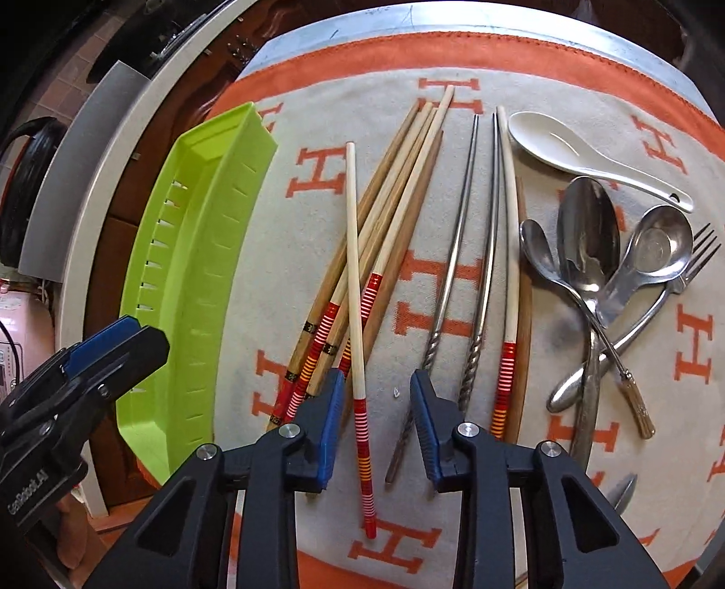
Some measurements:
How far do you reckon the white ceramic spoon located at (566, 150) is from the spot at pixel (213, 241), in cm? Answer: about 22.8 centimeters
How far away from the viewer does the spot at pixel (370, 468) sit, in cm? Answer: about 13.2 centimeters
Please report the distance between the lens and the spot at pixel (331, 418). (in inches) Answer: about 3.4 inches
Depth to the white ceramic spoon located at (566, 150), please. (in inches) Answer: about 4.5 inches
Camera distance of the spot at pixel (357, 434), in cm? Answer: about 13.4 centimeters
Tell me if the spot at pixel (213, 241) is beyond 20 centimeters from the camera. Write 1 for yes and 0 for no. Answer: 0
